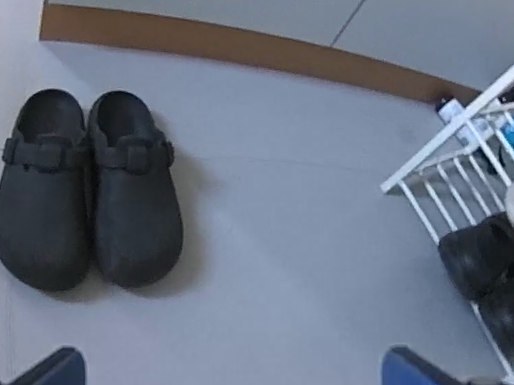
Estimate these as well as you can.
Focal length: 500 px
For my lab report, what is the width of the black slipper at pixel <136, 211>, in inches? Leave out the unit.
3.9

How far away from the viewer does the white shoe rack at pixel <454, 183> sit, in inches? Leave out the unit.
36.2

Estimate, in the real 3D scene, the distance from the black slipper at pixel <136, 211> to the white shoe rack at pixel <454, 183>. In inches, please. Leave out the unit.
25.5

